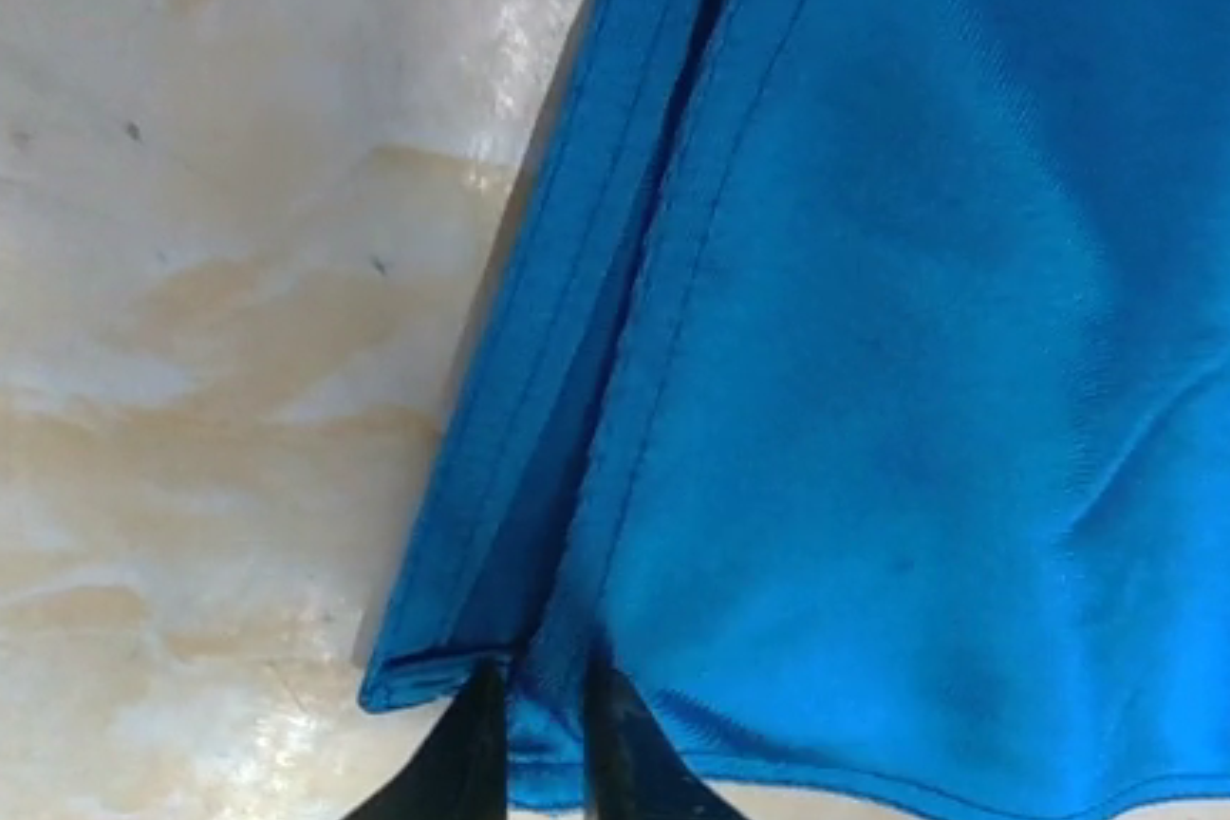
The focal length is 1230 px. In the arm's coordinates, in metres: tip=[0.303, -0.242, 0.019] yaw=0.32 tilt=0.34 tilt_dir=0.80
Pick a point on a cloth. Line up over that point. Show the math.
Cloth: pixel (1091, 425)
Spot straight below the gripper: (539, 681)
Gap right in the image: about 0.069 m
Gap up in the image: about 0.027 m
Image right, in the arm's axes = (cos(yaw), sin(yaw)) = (cos(0.32), sin(0.32)) = (0.949, 0.315)
Image up, in the arm's axes = (-sin(yaw), cos(yaw)) = (-0.315, 0.949)
Move = gap right * image right + gap up * image up = 0.069 * (0.949, 0.315) + 0.027 * (-0.315, 0.949) = (0.057, 0.047) m
Goal = tip + move = (0.303, -0.242) + (0.057, 0.047) = (0.360, -0.195) m
Length of the move = sqrt(0.057^2 + 0.047^2) = 0.074 m
Lined up before the move (within 0.02 m)? 0.074 >= 0.02, so no
